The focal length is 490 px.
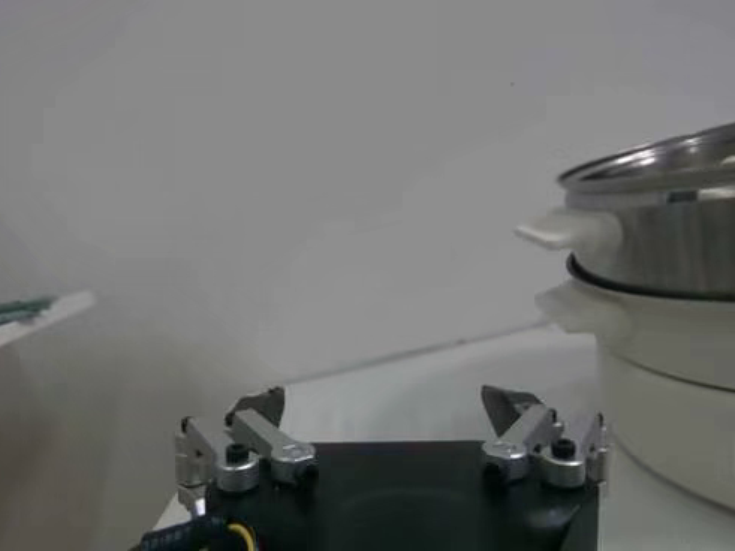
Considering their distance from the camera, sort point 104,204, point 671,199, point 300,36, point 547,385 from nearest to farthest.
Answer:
point 671,199 < point 547,385 < point 300,36 < point 104,204

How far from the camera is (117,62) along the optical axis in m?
0.62

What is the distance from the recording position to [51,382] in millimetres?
724

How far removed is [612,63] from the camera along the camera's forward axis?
0.61 meters

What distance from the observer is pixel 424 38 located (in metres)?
0.61

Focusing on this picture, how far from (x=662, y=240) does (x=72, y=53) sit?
688mm

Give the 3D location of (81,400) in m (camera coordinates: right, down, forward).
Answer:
(-0.433, 0.189, 0.730)

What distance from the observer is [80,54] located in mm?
615

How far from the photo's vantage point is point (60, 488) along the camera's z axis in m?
0.77

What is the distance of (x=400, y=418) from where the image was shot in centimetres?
53.4

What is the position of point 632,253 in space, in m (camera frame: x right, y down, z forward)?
(0.163, -0.013, 0.304)

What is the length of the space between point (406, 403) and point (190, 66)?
1.618 feet

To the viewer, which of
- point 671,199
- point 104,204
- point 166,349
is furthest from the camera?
point 166,349

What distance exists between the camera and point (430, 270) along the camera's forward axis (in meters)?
0.67

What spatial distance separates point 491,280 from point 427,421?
24.2 centimetres

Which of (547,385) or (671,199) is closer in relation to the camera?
(671,199)

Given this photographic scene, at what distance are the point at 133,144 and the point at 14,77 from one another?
17.1 centimetres

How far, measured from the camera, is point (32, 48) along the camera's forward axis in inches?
24.14

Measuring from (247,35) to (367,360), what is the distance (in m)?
0.46

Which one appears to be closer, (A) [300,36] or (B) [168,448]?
(A) [300,36]

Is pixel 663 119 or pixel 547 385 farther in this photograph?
pixel 663 119

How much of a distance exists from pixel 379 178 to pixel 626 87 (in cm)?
32.6

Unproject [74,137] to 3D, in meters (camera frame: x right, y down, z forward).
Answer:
(-0.387, -0.182, 0.639)
